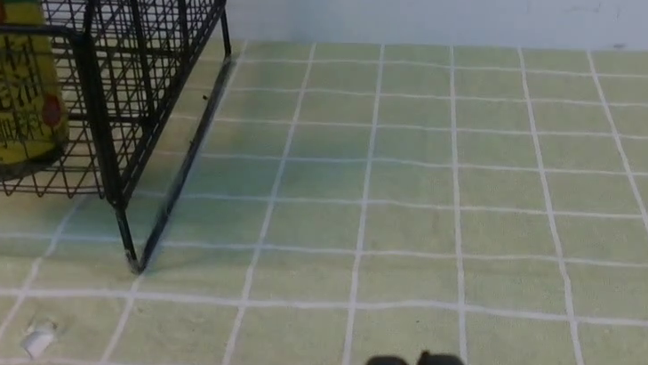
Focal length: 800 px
How far off is the point at [583, 77] from whoever took this picture in cm? No need to be exact.
53 cm.
Could you tell me how far apart the point at [231, 336] and the point at [583, 77] really are in cm? No need to be exact.
32 cm.
Has the point at [560, 86] got more than 40 cm of space between it and the camera? Yes or no?
Yes.
Would you say the point at [211, 266] lies more than 23 cm from where the camera is? Yes or no?
Yes.
